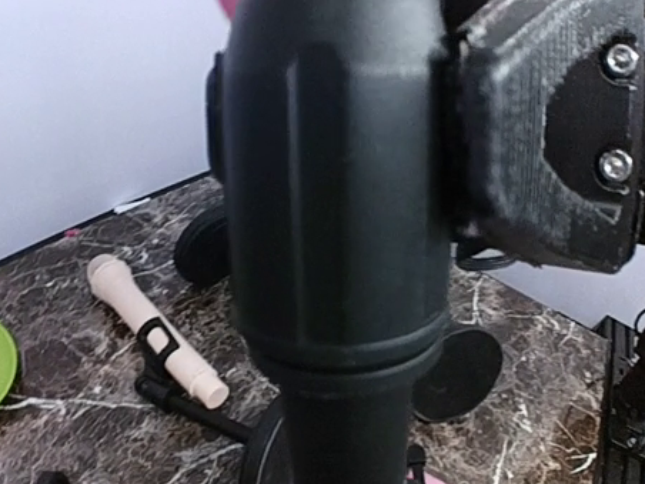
The spot at pixel (x=56, y=23) is at a depth of 460 mm.
In this image, the depth of the spot at pixel (x=43, y=82) is roughly 485 mm.
The range from the camera to the spot at pixel (x=488, y=426) is 494 mm.
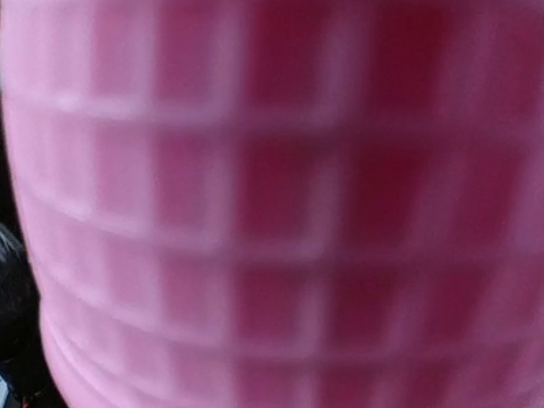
The spot at pixel (x=145, y=287) is at a depth of 44 mm.
In this image, the depth of the spot at pixel (x=293, y=96) is roughly 36 mm.
The range from the camera to the spot at pixel (x=284, y=268) is 41 mm.
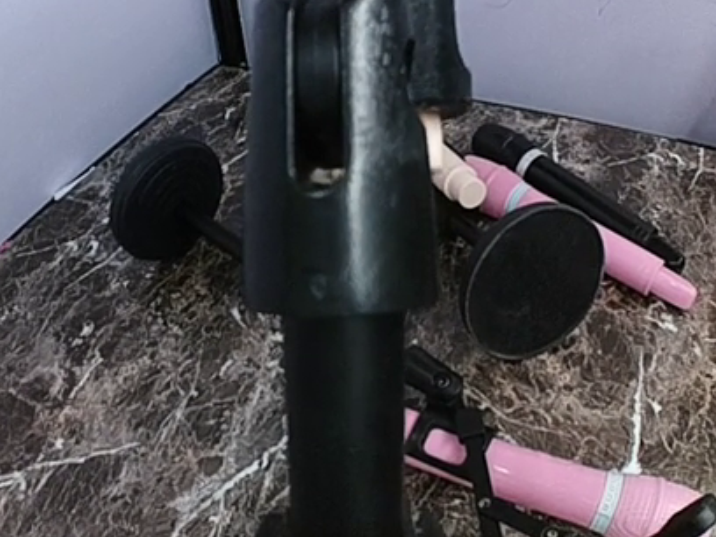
The spot at pixel (x=25, y=35) is at a depth of 528 mm.
In this image, the depth of the spot at pixel (x=655, y=409) is roughly 374 mm.
The range from the camera to the spot at pixel (x=72, y=393) is 415 mm.
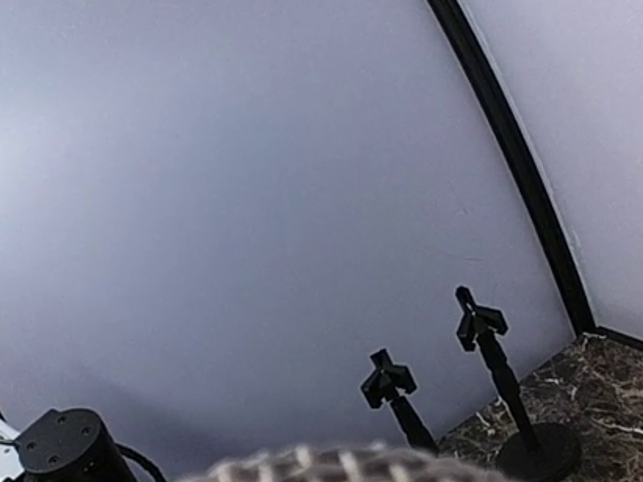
The spot at pixel (x=319, y=251) is at a depth of 726 mm.
In this image, the depth of the spot at pixel (x=222, y=46) is roughly 675 mm.
The range from the camera to the spot at pixel (x=147, y=362) is 681 mm.
